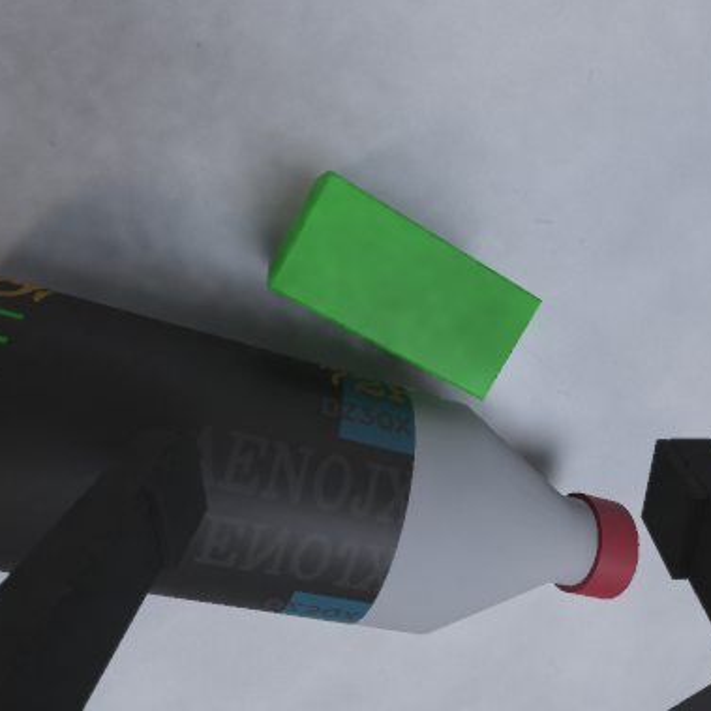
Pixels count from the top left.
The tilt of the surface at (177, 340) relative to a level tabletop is 78 degrees.
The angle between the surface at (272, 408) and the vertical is 38 degrees.
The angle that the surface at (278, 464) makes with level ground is 31 degrees.
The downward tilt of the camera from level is 74 degrees.
